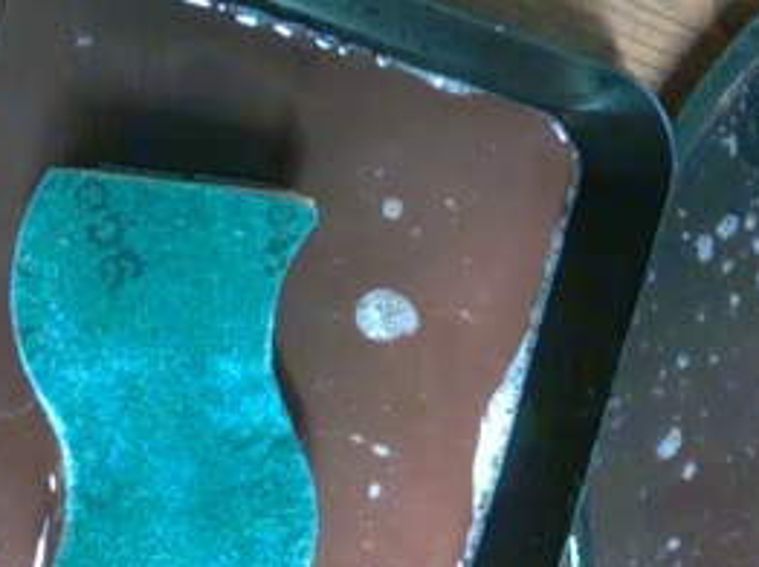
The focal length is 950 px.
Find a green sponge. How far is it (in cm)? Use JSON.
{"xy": [166, 406], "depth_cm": 23.1}
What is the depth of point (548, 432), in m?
0.282
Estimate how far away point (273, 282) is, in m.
0.235
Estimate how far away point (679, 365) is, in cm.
30.0
